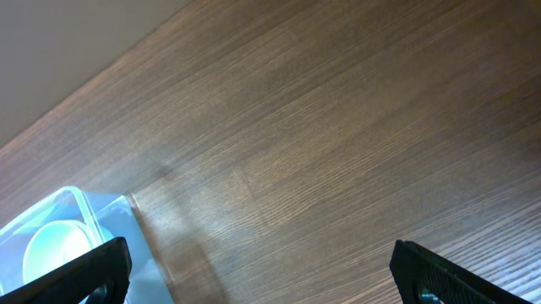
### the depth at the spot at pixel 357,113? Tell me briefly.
Roughly 37.0cm.

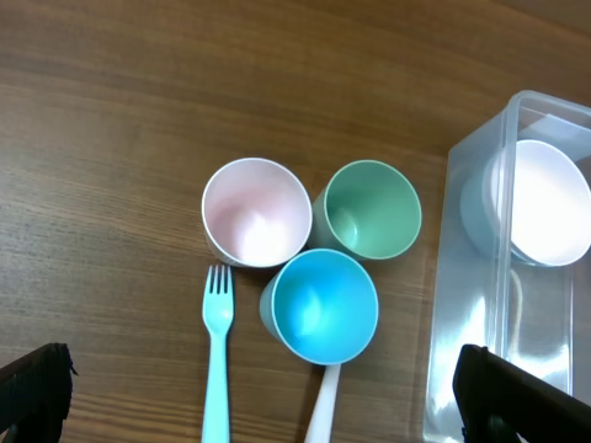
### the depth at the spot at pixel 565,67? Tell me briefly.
Roughly 52.4cm.

